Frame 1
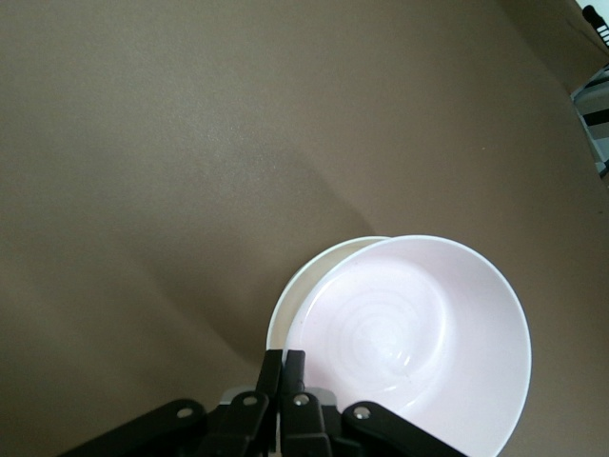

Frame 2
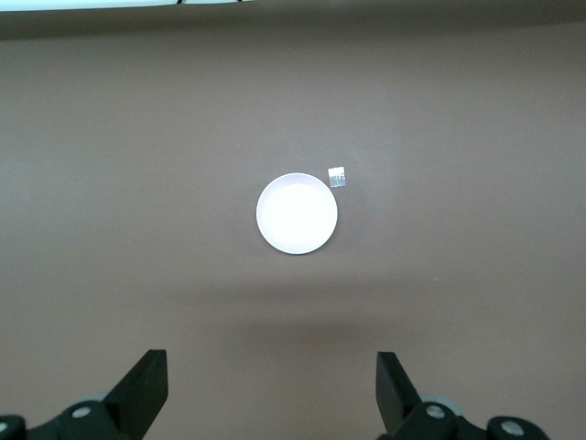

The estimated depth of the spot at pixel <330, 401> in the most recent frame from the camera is 23 in.
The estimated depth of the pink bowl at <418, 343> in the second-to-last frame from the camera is 8 in.
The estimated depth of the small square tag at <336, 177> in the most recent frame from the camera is 22 in.
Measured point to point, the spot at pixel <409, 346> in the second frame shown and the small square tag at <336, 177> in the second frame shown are 12 in apart.
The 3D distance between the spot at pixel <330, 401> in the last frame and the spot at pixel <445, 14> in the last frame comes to 25 in.
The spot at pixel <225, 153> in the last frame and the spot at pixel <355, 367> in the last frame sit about 16 in from each other.
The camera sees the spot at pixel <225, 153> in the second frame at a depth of 22 in.
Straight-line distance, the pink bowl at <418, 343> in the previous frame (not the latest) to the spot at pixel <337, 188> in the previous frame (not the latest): 4 in.
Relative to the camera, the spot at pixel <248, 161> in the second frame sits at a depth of 22 in.
